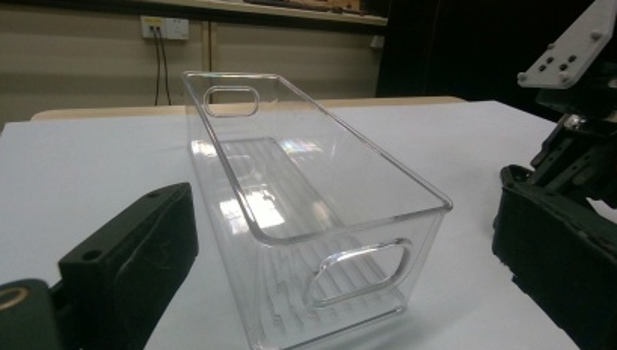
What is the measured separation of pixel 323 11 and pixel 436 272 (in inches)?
69.54

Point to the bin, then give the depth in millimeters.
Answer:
(310,213), 266 millimeters

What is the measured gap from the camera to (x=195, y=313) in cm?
18.3

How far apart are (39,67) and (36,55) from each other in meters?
0.041

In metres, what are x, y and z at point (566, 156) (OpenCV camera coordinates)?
(0.200, -0.015, 0.249)

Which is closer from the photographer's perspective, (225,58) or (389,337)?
(389,337)

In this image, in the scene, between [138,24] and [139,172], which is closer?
[139,172]

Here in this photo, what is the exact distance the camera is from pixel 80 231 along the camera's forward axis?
225mm

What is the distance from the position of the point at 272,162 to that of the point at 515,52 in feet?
3.999

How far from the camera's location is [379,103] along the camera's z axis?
64.2 centimetres

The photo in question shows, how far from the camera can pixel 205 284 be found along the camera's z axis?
0.658 feet

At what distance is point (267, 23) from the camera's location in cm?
113.7

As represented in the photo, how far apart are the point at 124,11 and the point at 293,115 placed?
886 millimetres

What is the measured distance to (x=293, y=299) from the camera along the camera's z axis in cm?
14.4

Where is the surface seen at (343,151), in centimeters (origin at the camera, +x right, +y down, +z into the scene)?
(2.6, -1.7, 24.1)

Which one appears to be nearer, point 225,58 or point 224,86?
point 224,86

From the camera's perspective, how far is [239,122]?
14.34 inches

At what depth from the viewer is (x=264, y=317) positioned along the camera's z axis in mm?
146
